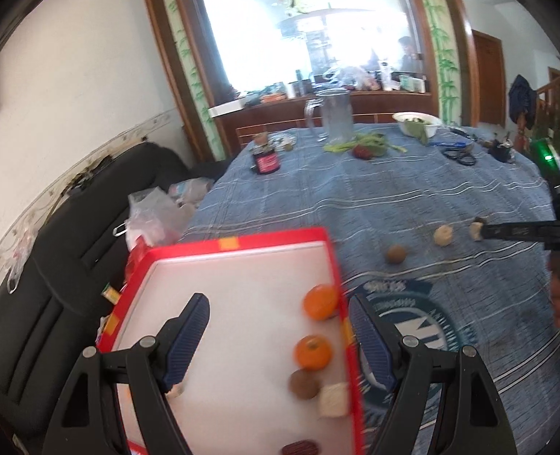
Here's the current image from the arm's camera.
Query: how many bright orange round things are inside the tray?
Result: there are two.
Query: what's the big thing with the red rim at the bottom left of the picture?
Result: it's a shallow tray with a white inside.
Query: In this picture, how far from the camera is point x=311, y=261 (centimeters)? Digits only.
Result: 26.2
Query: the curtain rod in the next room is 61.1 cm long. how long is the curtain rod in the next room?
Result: 61.1 cm
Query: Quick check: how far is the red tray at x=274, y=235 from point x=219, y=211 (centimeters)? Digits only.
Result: 16.7
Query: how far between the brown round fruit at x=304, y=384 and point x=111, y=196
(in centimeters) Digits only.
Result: 112.1
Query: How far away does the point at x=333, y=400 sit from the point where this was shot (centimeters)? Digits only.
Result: 12.0
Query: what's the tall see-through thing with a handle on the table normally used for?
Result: holding and pouring drinks
